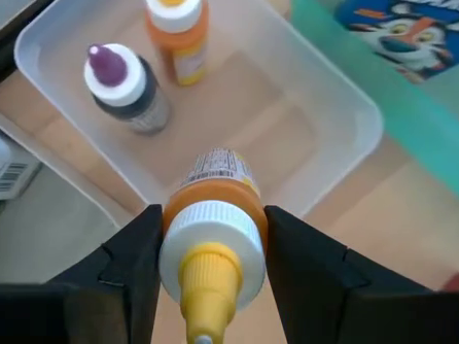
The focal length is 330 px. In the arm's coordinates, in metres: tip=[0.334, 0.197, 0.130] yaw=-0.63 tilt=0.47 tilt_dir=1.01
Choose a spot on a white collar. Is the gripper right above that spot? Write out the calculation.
White collar: pixel (177, 239)
Going straight down, the gripper lands at: (211, 219)
Error right in the picture ≈ -0.010 m
Error up in the picture ≈ -0.003 m
Picture right, in the arm's axes = (cos(yaw), sin(yaw)) = (cos(-0.63), sin(-0.63)) = (0.808, -0.589)
Picture up, in the arm's axes = (-sin(yaw), cos(yaw)) = (0.589, 0.808)
Move = error right × picture right + error up × picture up = -0.010 × (0.808, -0.589) + (-0.003) × (0.589, 0.808) = (-0.010, 0.003) m
New position = tip + move = (0.334, 0.197) + (-0.010, 0.003) = (0.324, 0.200) m
Length of the move = √((-0.010)² + 0.003²) = 0.010 m
Lined up (within 0.02 m)? 0.010 < 0.02, so yes
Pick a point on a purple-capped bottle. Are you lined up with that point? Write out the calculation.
Purple-capped bottle: pixel (121, 88)
Going straight down, the gripper lands at: (211, 219)
Error right in the picture ≈ -0.039 m
Error up in the picture ≈ 0.058 m
Picture right, in the arm's axes = (cos(yaw), sin(yaw)) = (cos(-0.63), sin(-0.63)) = (0.808, -0.589)
Picture up, in the arm's axes = (-sin(yaw), cos(yaw)) = (0.589, 0.808)
Move = error right × picture right + error up × picture up = -0.039 × (0.808, -0.589) + 0.058 × (0.589, 0.808) = (0.003, 0.070) m
New position = tip + move = (0.334, 0.197) + (0.003, 0.070) = (0.337, 0.267) m
Length of the move = √(0.003² + 0.070²) = 0.070 m
Lined up (within 0.02 m)? 0.070 ≥ 0.02, so no
